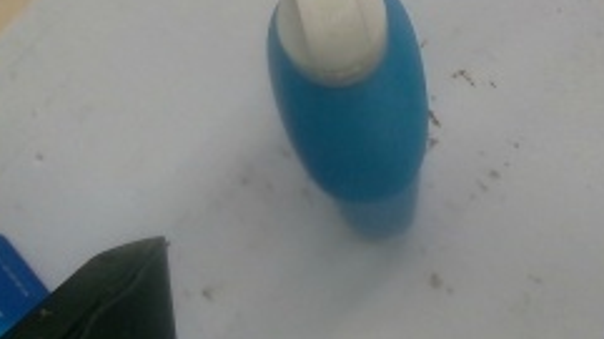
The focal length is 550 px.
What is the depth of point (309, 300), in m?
0.34
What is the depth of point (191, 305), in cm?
35.1
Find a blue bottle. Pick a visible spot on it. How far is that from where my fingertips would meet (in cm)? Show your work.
Where the fingertips would meet: at (380, 265), depth ≈ 11.4 cm
Blue bottle: at (342, 46), depth ≈ 15.7 cm
Forward = object depth - fingertip depth = 15.7 - 11.4 = 4.3 cm
Right of the fingertips ≈ -0.7 cm
Down from the fingertips ≈ -6.0 cm
Straight-line distance = sqrt(forward^2 + right^2 + down^2) = sqrt(4.3^2 + (-0.7)^2 + (-6.0)^2) = 7.4 cm
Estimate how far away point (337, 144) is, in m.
0.18
